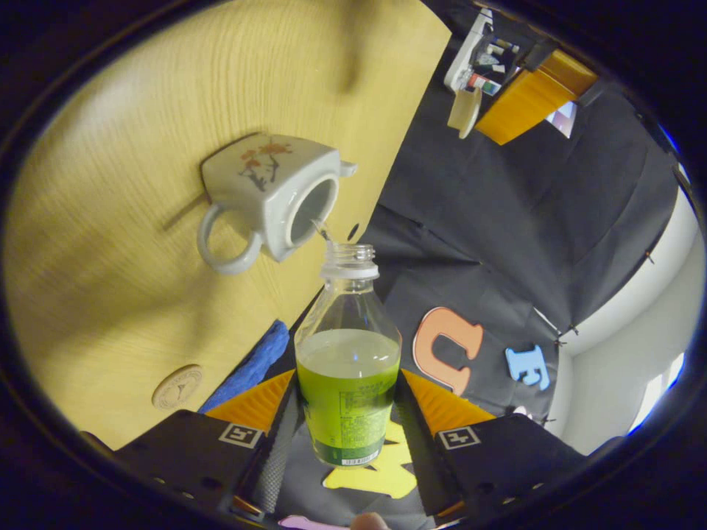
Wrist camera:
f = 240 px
estimated 3D distance, the spot at [401, 230] to the spot at [333, 381] ... 0.923m
camera proximity the spot at [333, 381] vs the spot at [501, 353] ... the spot at [333, 381]
the spot at [401, 230]/the spot at [348, 276] closer to camera ... the spot at [348, 276]
the spot at [514, 397] camera depth ... 0.688m
the spot at [453, 227] camera distance ... 0.941m
